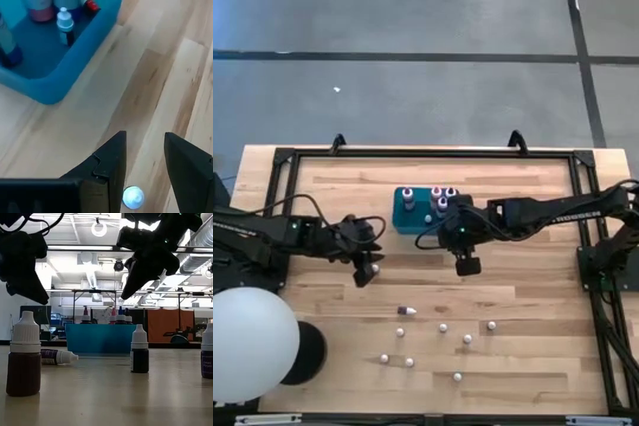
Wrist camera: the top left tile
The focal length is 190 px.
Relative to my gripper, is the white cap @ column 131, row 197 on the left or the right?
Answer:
left
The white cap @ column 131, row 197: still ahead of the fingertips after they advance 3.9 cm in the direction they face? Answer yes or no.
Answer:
yes
